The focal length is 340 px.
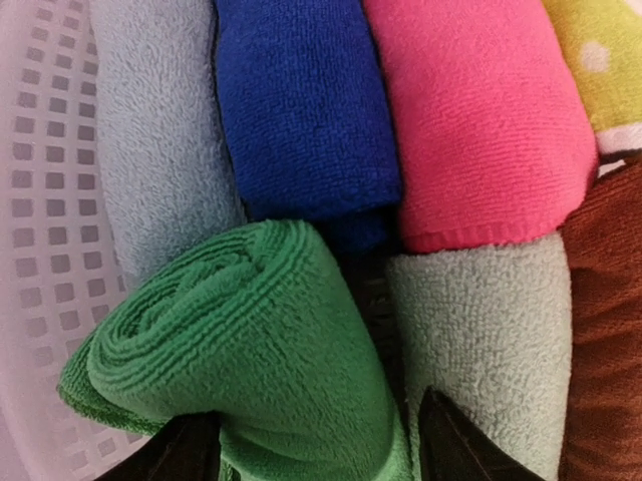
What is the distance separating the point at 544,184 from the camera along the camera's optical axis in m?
0.071

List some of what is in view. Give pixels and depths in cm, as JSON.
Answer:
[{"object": "green towel", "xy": [251, 341], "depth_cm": 6.4}, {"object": "basket wall", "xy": [40, 200], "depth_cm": 10.3}]

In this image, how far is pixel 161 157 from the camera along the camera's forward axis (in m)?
0.099

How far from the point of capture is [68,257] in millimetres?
113

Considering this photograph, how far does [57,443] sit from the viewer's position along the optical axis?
94 mm

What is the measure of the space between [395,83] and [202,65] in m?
0.063

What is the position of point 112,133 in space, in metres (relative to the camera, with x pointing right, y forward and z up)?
(-0.070, 0.099, 0.035)

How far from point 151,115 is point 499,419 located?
0.137 meters

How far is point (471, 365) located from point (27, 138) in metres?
0.170

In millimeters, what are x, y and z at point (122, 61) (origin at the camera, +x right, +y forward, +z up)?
(-69, 96, 61)

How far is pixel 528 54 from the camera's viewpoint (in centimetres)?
6.9

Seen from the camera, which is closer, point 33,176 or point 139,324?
point 139,324

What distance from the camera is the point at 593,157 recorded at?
72mm

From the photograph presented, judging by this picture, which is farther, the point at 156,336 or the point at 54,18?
the point at 54,18

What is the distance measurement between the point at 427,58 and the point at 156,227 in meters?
0.093

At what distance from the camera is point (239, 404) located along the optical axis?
65 millimetres

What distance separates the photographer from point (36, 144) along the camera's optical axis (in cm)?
10.1
